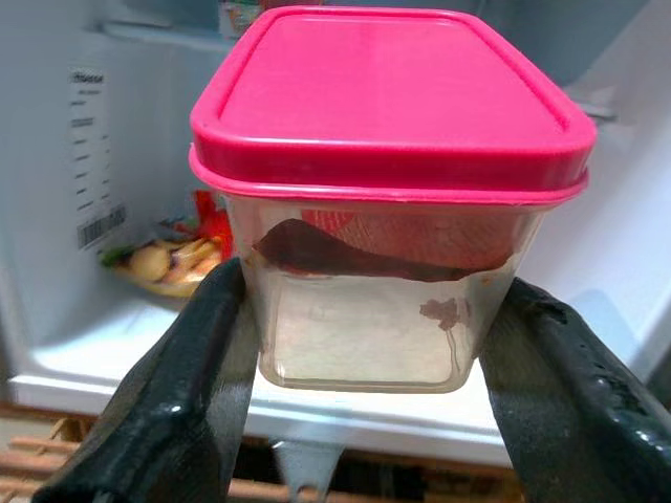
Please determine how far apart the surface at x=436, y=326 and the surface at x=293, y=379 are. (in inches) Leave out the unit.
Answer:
1.5
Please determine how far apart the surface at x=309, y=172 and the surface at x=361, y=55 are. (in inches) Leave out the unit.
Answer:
1.7
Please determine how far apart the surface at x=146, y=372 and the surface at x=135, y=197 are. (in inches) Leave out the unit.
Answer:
13.5
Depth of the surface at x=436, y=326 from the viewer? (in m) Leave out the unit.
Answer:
0.091
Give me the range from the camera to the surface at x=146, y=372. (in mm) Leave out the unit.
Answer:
61
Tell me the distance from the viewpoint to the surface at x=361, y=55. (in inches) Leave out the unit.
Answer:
3.6
